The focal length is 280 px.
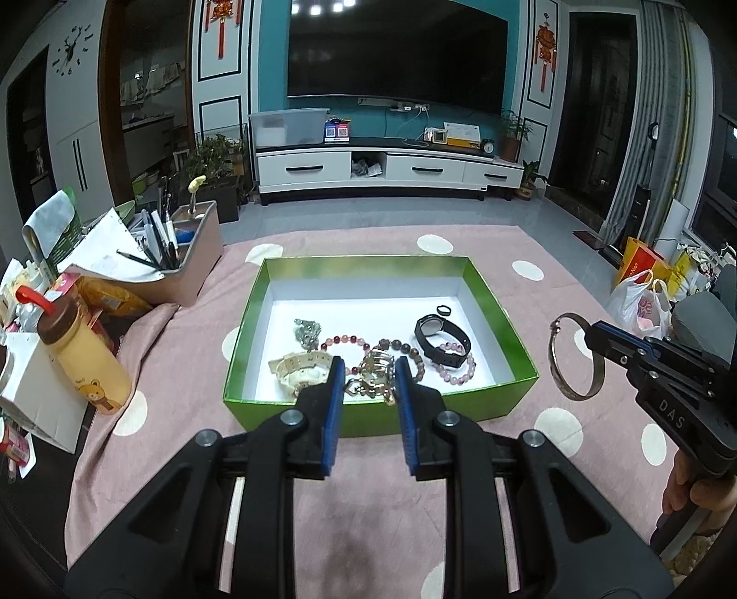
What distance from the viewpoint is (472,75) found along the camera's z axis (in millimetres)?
1607

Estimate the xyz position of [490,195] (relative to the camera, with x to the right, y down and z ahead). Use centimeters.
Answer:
(106.0, -84.0, 219.4)

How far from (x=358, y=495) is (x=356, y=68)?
7.015 ft

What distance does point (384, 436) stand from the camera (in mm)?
249

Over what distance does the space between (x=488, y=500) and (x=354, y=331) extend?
31.4 centimetres

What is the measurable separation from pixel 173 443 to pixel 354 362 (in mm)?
227

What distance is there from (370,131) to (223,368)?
204.0cm

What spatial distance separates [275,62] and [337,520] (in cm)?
220.9

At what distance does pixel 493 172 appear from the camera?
1927 millimetres

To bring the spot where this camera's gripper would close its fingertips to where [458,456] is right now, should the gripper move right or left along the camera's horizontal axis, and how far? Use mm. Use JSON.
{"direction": "right", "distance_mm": 22}

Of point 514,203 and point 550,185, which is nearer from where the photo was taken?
point 514,203

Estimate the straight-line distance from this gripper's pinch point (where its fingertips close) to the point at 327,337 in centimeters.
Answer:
21.2

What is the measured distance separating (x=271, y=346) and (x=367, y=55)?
202.5cm

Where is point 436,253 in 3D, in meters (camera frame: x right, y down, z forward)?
(0.129, -0.072, 0.521)

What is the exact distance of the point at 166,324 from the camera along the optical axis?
0.33 metres

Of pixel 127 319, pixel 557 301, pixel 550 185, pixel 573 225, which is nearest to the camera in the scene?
pixel 127 319

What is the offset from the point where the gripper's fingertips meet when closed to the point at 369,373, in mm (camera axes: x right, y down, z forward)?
(1, 1, -11)

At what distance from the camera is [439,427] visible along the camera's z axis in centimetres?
7.1

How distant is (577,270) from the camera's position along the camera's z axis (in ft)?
4.53

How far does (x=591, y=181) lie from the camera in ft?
6.90

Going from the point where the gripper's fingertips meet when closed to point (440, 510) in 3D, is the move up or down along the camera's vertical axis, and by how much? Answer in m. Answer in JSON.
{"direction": "down", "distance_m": 0.158}

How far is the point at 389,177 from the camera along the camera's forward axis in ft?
5.94

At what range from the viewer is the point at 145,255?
313 millimetres

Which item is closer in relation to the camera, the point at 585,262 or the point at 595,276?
the point at 595,276

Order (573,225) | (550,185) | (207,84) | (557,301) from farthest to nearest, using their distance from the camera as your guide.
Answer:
1. (550,185)
2. (573,225)
3. (207,84)
4. (557,301)

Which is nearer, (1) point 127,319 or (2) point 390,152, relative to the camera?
(1) point 127,319

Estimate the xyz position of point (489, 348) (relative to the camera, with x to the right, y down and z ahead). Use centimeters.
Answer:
(14.5, 6.8, 31.5)
